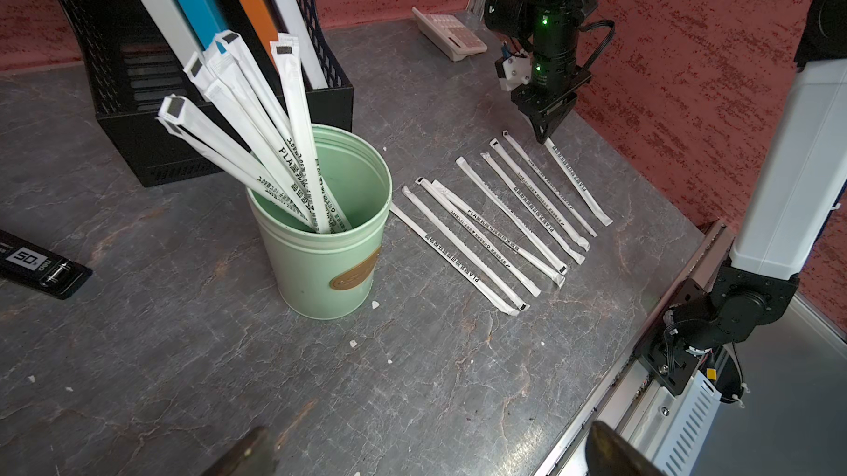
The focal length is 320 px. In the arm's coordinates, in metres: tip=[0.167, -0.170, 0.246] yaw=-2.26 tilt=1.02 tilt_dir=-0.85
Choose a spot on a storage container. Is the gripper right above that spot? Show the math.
Storage container: at (325, 255)
Where the gripper would land: (364, 453)
Error right in the image ~ -0.052 m
Error up in the image ~ 0.117 m
Image right, in the arm's axes = (cos(yaw), sin(yaw)) = (cos(-2.26), sin(-2.26)) = (-0.636, -0.772)
Image up, in the arm's axes = (-sin(yaw), cos(yaw)) = (0.772, -0.636)
Move = error right * image right + error up * image up = -0.052 * (-0.636, -0.772) + 0.117 * (0.772, -0.636) = (0.123, -0.034) m
Target = tip + move = (0.167, -0.170) + (0.123, -0.034) = (0.290, -0.204) m
Length of the move = sqrt(0.123**2 + (-0.034)**2) = 0.128 m
Lined up (within 0.02 m)? 0.128 >= 0.02, so no
